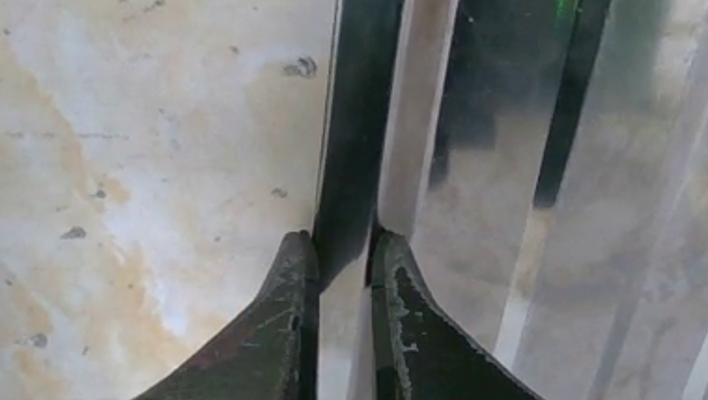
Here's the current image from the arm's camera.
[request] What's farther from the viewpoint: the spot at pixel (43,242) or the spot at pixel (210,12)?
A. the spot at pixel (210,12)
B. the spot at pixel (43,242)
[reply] B.
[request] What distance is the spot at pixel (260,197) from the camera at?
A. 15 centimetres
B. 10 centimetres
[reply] A.
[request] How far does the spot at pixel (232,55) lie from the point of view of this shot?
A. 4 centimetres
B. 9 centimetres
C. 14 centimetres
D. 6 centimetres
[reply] C.
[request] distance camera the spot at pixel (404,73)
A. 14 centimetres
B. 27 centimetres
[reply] A.
